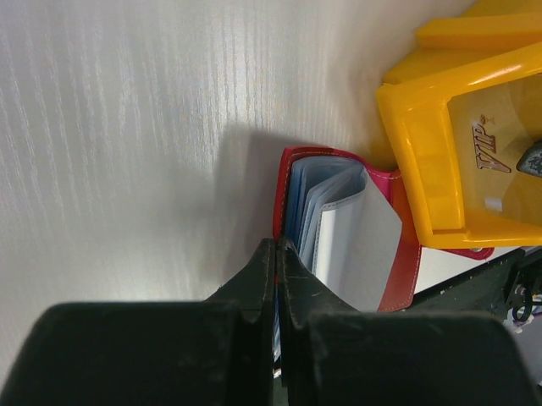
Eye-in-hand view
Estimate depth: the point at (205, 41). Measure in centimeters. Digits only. 12.9
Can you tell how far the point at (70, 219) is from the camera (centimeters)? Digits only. 13.0
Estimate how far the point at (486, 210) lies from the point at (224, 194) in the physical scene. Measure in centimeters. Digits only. 13.2
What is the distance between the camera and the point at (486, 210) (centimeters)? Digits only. 16.6
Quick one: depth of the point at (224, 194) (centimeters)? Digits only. 16.0
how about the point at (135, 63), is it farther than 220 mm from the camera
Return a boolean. false
